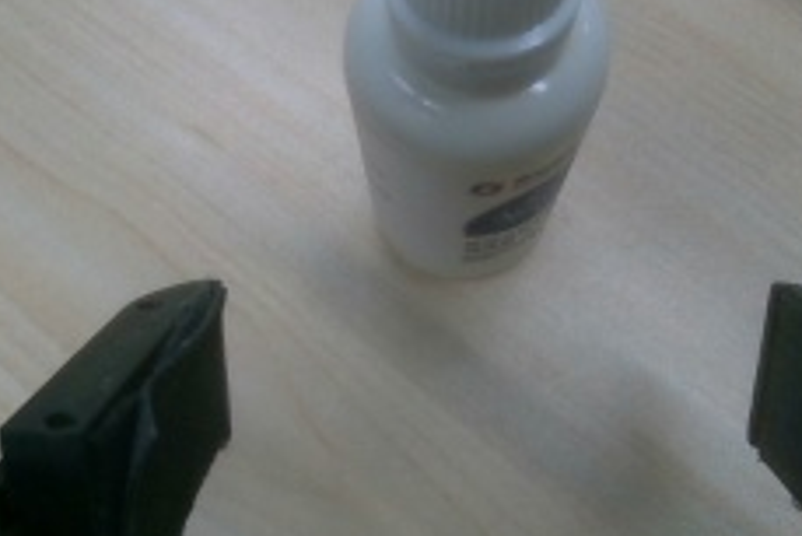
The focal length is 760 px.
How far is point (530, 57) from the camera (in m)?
0.073
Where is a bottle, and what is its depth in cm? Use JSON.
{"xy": [481, 78], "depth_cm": 7.5}
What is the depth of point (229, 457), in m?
0.123
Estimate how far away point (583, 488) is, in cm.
12.1
